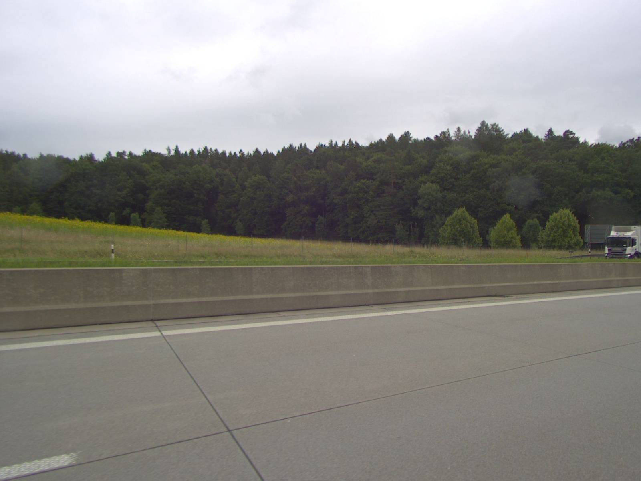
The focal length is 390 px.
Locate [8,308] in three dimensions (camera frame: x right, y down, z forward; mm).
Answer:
(-5101, 1075, 6395)

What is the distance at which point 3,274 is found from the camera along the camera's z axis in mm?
6435

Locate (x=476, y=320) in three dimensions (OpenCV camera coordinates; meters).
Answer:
(3.04, 1.50, 7.71)

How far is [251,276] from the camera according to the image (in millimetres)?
8606

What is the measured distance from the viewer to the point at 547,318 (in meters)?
8.14

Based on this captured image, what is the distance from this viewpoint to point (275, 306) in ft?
28.7

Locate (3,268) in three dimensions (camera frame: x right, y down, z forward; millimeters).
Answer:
(-5228, 444, 6452)

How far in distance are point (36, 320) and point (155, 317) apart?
1.85 meters

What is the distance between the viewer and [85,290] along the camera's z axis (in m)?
7.01

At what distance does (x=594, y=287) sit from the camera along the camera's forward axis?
46.2 ft

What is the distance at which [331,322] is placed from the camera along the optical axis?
7.15m

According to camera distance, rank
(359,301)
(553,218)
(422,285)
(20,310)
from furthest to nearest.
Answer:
1. (553,218)
2. (422,285)
3. (359,301)
4. (20,310)

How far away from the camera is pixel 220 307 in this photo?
8.16 meters

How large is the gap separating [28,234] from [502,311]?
119ft

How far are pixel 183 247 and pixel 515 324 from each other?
1032 inches

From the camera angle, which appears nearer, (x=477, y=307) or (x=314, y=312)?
(x=314, y=312)

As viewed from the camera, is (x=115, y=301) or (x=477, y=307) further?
(x=477, y=307)

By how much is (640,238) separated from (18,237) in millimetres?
59800

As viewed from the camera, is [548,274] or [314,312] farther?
[548,274]

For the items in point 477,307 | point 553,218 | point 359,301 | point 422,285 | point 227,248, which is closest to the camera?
point 477,307

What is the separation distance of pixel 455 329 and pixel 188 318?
487 cm

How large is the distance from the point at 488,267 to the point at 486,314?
4801mm

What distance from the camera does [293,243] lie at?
1607 inches
